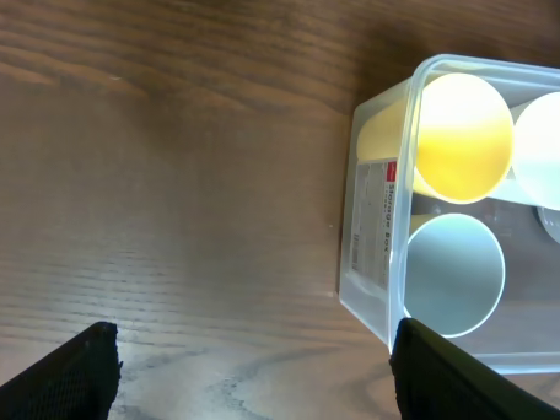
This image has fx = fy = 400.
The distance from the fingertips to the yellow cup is 0.224 meters.
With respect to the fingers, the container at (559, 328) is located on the right.
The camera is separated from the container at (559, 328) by 0.378 meters.
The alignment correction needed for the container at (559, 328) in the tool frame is 0.294 meters to the right and 0.199 meters down.
